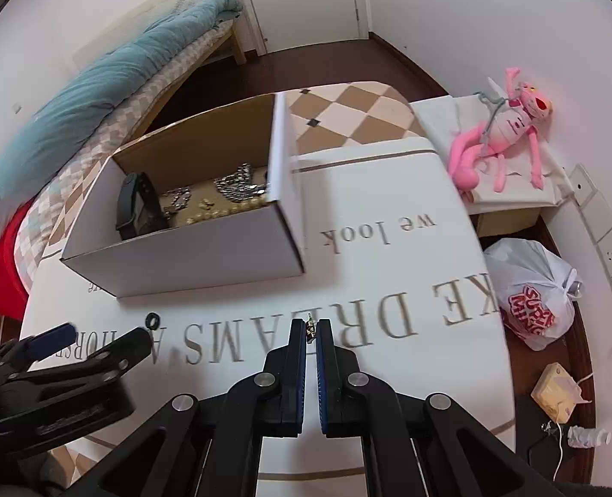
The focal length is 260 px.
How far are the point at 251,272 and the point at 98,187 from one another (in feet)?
0.559

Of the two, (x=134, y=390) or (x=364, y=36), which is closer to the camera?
(x=134, y=390)

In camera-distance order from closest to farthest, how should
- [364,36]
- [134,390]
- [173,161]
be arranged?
[134,390] → [173,161] → [364,36]

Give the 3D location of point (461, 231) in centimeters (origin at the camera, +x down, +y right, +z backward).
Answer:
(-1.3, 11.2, -16.8)

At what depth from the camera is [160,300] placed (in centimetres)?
18.4

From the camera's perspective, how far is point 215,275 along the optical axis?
0.546ft

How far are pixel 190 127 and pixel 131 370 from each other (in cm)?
20.3

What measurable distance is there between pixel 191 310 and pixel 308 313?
8.5 cm

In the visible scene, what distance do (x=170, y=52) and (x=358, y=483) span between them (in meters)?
1.188

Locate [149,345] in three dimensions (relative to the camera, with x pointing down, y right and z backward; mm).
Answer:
(61, -101, -140)

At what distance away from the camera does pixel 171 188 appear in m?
0.243

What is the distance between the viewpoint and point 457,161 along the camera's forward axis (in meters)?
0.497

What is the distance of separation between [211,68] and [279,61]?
2.435 ft

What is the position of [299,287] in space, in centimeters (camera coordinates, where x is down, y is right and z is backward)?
(2.5, -0.4, -16.9)

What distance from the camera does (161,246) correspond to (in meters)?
0.132

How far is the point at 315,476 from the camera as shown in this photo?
10.6 cm

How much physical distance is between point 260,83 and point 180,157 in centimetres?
153.7

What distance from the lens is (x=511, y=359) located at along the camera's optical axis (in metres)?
0.454

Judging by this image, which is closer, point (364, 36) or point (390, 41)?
point (390, 41)

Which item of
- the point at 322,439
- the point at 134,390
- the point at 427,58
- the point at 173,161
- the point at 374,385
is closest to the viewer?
the point at 374,385

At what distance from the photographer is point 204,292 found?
0.180m

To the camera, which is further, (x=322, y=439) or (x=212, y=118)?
(x=212, y=118)

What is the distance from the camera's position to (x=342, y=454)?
11.1cm
